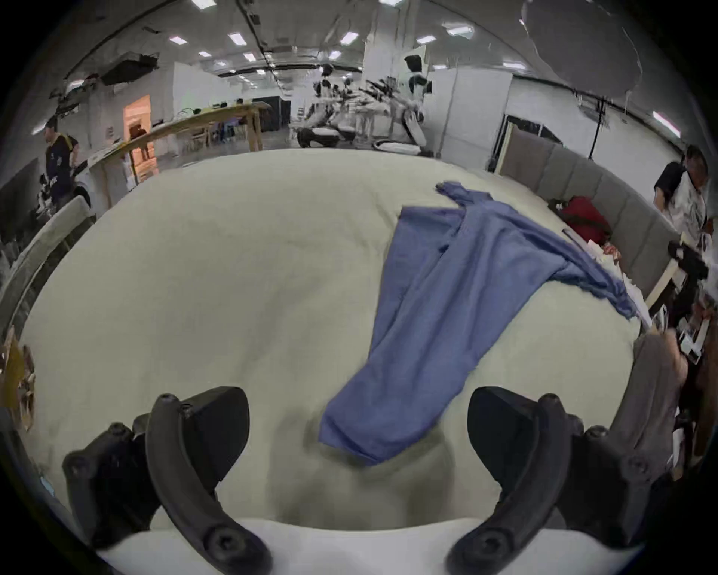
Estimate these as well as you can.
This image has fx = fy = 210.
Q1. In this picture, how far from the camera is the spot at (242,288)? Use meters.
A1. 0.174

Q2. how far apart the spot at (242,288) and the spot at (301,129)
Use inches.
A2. 146.9

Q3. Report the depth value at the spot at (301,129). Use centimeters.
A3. 274.2

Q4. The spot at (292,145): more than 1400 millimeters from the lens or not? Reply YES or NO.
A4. YES

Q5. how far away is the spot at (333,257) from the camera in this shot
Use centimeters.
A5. 21.9

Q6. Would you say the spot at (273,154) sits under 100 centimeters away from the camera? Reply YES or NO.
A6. YES

